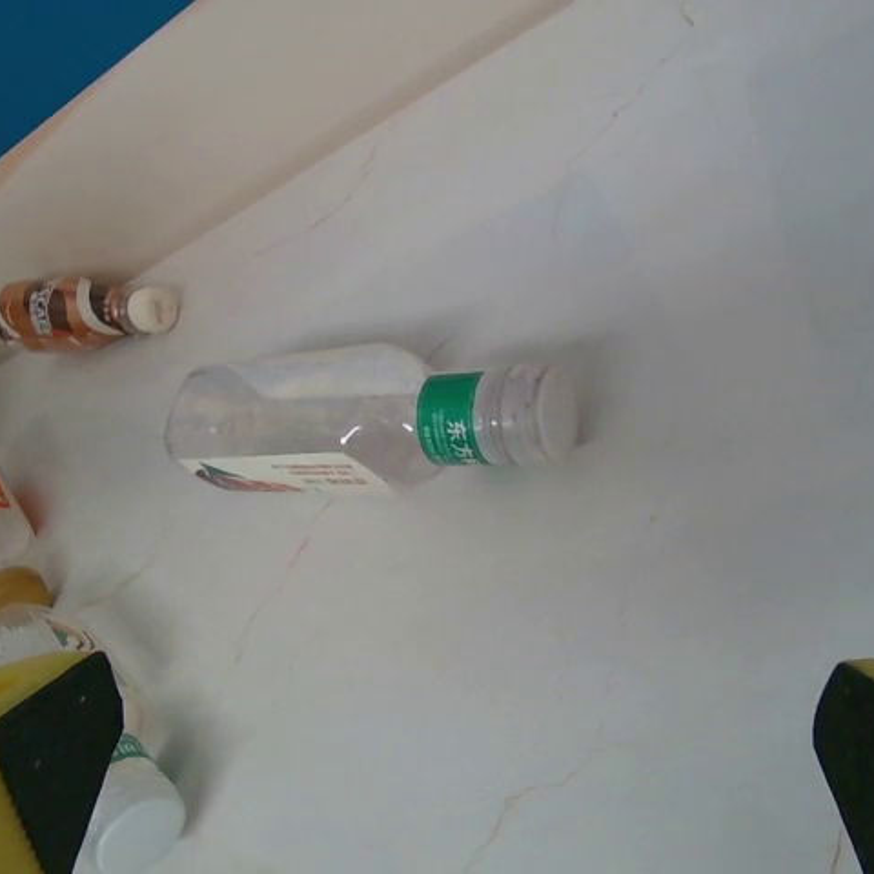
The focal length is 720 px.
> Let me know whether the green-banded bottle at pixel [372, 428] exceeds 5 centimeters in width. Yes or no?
Yes
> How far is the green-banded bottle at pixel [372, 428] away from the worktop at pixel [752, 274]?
It comes to 17 centimeters.
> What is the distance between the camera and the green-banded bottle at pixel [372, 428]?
31 centimeters from the camera.
